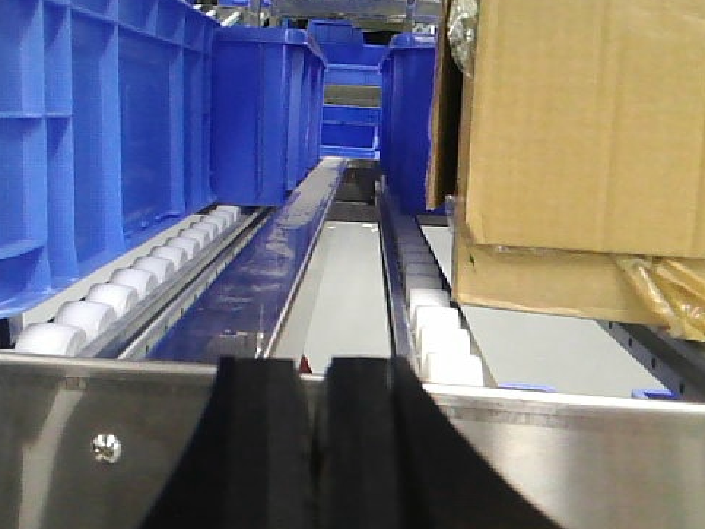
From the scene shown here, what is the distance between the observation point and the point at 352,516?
0.082 meters

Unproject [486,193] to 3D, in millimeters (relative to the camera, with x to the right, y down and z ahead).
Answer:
(68, -36, 367)

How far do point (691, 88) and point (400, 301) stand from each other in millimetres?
176

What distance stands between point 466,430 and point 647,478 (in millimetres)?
56

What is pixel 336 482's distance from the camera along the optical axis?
3.40 inches

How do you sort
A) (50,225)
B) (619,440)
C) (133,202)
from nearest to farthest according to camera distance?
(619,440) → (50,225) → (133,202)

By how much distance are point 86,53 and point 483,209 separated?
220 millimetres

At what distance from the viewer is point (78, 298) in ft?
1.246

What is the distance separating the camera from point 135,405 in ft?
0.760

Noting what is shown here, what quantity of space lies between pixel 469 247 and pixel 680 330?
107mm

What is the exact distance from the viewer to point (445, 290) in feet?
1.364

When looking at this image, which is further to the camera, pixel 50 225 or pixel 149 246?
pixel 149 246

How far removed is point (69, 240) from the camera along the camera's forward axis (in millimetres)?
343

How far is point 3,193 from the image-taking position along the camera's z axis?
0.304 m

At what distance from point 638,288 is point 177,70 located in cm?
35.9

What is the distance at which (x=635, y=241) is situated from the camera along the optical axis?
1.190 feet

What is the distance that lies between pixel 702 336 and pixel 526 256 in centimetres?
8.9

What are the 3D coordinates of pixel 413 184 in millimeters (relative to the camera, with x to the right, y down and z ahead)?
(60, -78, 708)

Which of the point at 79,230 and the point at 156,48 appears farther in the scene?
the point at 156,48

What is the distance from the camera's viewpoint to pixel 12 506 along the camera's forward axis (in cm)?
23.3

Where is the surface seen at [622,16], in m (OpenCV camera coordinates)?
(0.127, -0.117, 0.344)

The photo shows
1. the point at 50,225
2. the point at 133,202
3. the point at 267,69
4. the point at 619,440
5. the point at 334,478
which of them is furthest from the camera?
the point at 267,69

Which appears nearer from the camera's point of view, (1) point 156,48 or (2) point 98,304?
(2) point 98,304
